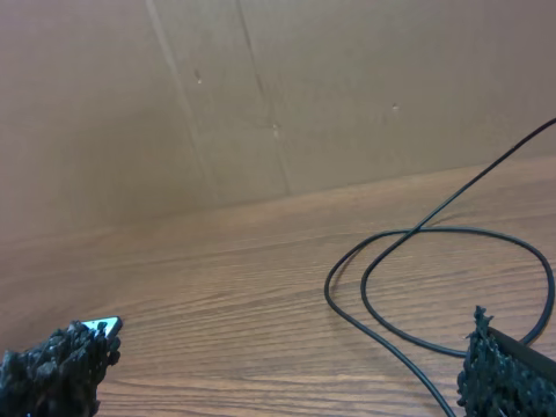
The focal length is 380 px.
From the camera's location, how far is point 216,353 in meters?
0.367

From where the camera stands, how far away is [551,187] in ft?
1.506

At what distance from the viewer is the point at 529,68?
0.502m

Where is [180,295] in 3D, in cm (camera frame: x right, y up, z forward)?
(-12.3, -11.0, 47.5)

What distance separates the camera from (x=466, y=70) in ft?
1.706

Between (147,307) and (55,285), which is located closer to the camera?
(147,307)

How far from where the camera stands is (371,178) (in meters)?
0.622

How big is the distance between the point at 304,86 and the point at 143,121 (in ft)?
0.966

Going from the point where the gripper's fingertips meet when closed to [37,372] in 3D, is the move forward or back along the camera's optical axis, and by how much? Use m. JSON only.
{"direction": "back", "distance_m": 0.024}

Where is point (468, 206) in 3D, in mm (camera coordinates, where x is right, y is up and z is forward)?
(244, 2, 472)

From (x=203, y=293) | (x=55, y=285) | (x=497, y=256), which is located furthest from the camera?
(x=55, y=285)

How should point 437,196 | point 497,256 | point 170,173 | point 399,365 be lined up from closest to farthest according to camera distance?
1. point 399,365
2. point 497,256
3. point 437,196
4. point 170,173

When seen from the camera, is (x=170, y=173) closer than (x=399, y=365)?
No

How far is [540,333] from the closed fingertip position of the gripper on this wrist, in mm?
286

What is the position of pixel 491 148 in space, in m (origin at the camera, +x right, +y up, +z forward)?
(0.325, 0.091, 0.558)

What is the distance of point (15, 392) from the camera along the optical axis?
6.6cm

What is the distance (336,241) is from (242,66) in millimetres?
313

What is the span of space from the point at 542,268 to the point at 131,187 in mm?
669

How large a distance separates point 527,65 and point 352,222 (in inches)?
12.72

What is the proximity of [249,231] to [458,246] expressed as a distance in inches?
11.79

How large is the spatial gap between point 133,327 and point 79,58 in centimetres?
47.5

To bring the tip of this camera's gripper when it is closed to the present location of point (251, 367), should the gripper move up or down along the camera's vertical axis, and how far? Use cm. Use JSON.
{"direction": "down", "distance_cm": 10.9}

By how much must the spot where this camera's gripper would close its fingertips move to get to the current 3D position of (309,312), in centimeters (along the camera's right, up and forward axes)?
(3.0, -7.1, 28.7)

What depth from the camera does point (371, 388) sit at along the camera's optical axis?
0.286 m

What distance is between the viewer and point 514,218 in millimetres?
425

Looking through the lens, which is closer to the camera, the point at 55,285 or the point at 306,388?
the point at 306,388

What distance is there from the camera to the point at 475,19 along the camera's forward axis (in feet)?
1.611
